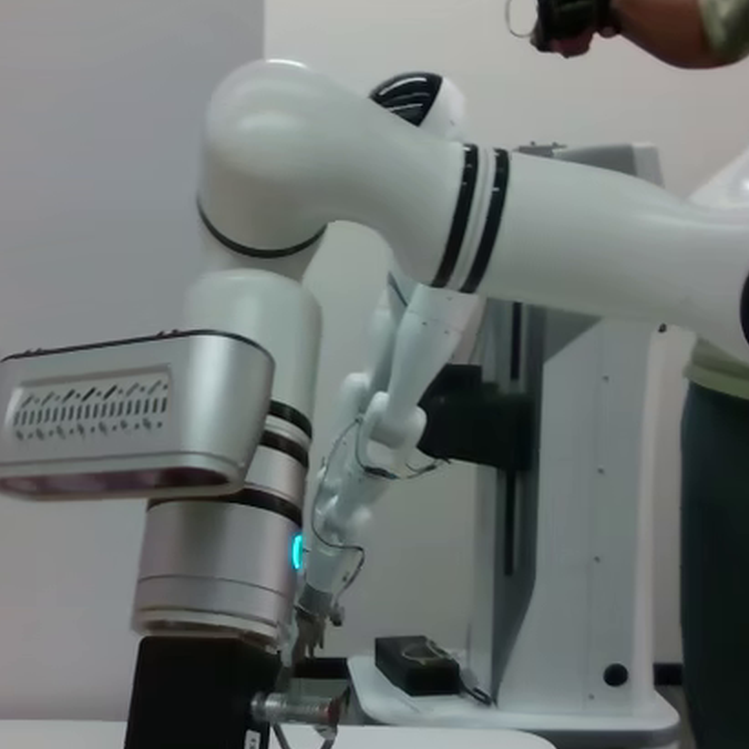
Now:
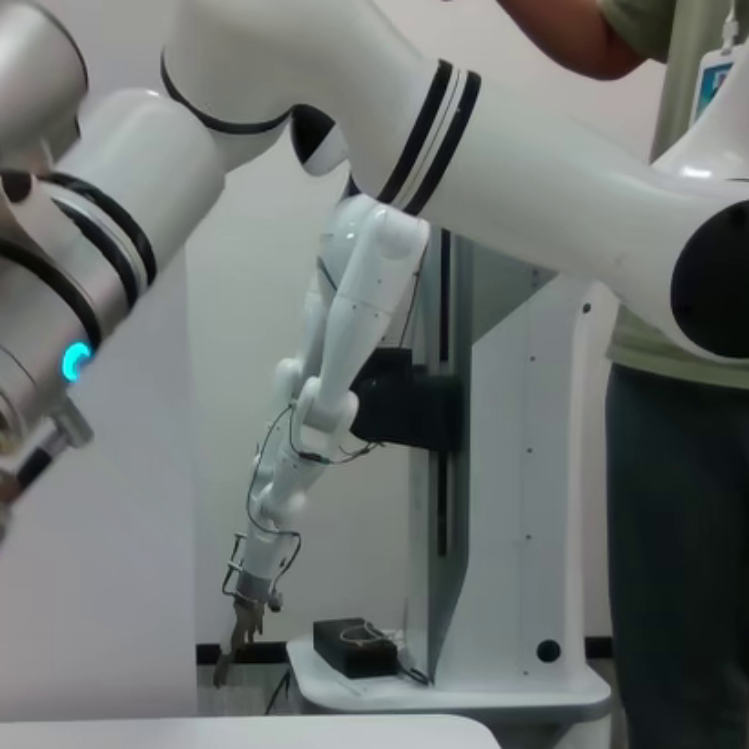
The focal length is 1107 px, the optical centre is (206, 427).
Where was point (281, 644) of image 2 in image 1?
[342, 659]
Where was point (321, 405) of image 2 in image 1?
[388, 421]
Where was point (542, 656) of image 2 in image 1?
[608, 681]
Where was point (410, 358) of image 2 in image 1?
[480, 375]
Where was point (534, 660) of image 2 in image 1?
[601, 684]
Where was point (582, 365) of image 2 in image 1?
[656, 386]
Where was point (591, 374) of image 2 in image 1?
[667, 394]
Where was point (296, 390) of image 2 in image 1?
[363, 405]
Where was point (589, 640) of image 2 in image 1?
[658, 666]
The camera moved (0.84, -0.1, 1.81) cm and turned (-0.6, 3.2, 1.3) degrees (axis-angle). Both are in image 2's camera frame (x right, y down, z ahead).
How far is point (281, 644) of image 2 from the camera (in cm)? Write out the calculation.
In image 1: (342, 659)
Lens distortion: small
With the camera's turn undone = (342, 659) rotated by (0.6, -3.2, -1.3) degrees = (284, 643)
Parallax in x = 284 - 281 = 3 px, too small to triangulate
Depth by eye ≈ 279.6 cm
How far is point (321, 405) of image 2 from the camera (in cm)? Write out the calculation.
In image 1: (388, 421)
Lens distortion: small
With the camera's turn undone = (388, 421) rotated by (0.6, -3.2, -1.3) degrees = (325, 406)
Parallax in x = 325 - 321 = 4 px, too small to triangulate
Depth by eye ≈ 189.7 cm
